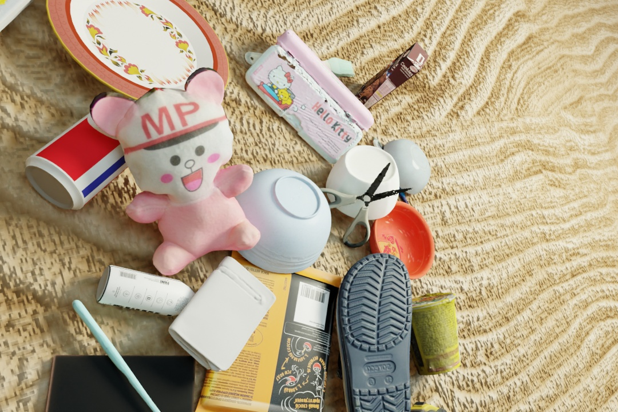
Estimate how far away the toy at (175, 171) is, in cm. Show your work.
Edges: (108, 94), (169, 276)
Physical size ≈ 21.4 cm
Size in the image = sqrt((169 - 108)^2 + (276 - 94)^2) = 192 px
Focal length ≈ 530 px
Depth = focal length * physical size / size in the image = 530 * 21.4 / 192 = 59.1 cm
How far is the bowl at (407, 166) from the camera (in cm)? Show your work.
Edges: (397, 139), (420, 192)
Physical size ≈ 10.2 cm
Size in the image = sqrt((420 - 397)^2 + (192 - 139)^2) = 58 px
Depth = focal length * physical size / size in the image = 530 * 10.2 / 58 = 93.2 cm
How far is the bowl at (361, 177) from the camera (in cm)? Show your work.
Edges: (370, 145), (370, 220)
Physical size ≈ 11.5 cm
Size in the image = 220 - 145 = 75 px
Depth = focal length * physical size / size in the image = 530 * 11.5 / 75 = 81.3 cm
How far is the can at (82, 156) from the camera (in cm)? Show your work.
Edges: (41, 195), (109, 136)
Physical size ≈ 10.0 cm
Size in the image = sqrt((109 - 41)^2 + (195 - 136)^2) = 90 px
Depth = focal length * physical size / size in the image = 530 * 10.0 / 90 = 58.9 cm
